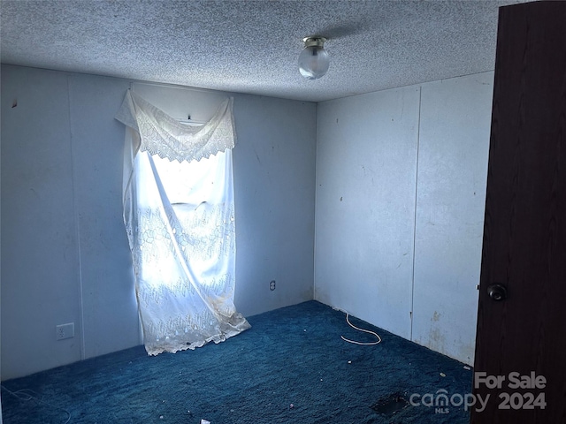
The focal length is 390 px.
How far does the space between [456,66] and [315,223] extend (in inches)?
85.6

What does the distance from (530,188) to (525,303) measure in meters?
0.41

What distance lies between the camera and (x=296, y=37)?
6.60 feet

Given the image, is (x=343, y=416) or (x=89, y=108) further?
(x=89, y=108)

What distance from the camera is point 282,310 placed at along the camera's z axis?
4082 mm

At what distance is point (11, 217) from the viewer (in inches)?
105

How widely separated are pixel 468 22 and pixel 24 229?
9.75 feet

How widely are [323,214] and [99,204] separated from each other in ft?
7.23

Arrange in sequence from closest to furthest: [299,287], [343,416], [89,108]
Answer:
[343,416] < [89,108] < [299,287]

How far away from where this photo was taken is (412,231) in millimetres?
3320

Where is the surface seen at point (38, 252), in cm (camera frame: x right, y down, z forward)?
(-173, 29, 279)

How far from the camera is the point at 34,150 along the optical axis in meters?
2.73

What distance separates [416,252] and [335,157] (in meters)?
1.29

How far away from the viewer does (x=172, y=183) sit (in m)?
3.29

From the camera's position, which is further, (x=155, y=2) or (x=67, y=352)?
(x=67, y=352)

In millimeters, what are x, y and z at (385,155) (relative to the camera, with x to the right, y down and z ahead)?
(911, -509, 3508)

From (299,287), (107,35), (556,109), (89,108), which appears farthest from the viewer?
(299,287)

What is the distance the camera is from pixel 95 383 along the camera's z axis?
270 centimetres

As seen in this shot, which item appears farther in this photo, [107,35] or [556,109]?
[107,35]

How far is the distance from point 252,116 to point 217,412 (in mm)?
2540

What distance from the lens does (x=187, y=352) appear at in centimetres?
316

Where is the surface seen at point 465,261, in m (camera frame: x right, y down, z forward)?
(1.37, 0.37, 2.95)

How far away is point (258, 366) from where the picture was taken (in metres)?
2.95
